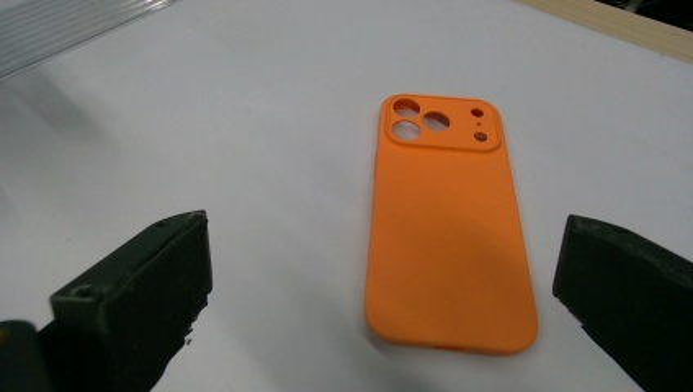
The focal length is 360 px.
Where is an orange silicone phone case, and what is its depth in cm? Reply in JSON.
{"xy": [451, 298], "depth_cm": 15.6}
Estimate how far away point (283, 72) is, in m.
0.262
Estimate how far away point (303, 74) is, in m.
0.260
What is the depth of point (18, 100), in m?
0.252
